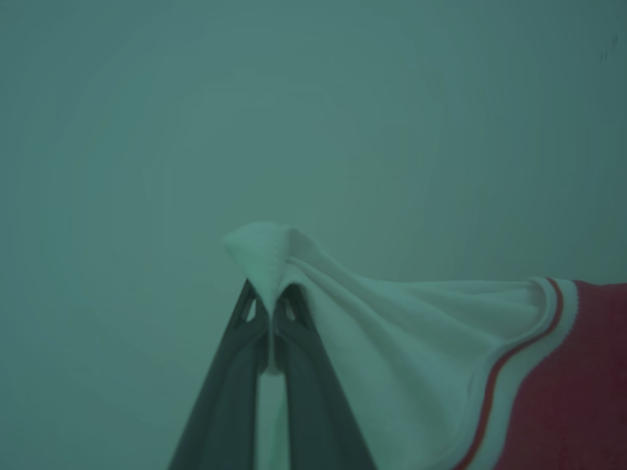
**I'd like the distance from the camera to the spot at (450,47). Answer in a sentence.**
Looking through the camera, the spot at (450,47) is about 25.9 centimeters away.

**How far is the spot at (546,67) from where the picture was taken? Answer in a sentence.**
Relative to the camera, the spot at (546,67) sits at a depth of 25.9 centimeters.

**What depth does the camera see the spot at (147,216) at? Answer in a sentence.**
From where the picture was taken, the spot at (147,216) is about 26.9 centimeters away.

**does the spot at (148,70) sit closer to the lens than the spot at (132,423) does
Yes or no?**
yes

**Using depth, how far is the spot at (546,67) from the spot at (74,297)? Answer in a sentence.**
Between the spot at (546,67) and the spot at (74,297), the distance is 45.0 centimeters.

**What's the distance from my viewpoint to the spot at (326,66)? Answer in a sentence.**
Looking through the camera, the spot at (326,66) is about 26.4 centimeters away.

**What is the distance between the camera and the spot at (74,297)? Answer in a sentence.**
From where the picture was taken, the spot at (74,297) is about 28.1 centimeters away.

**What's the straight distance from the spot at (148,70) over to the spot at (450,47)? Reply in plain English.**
Straight-line distance, the spot at (148,70) to the spot at (450,47): 24.8 centimeters.

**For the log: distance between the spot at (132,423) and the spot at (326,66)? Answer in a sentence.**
The spot at (326,66) lies at a distance from the spot at (132,423) of about 40.0 centimeters.

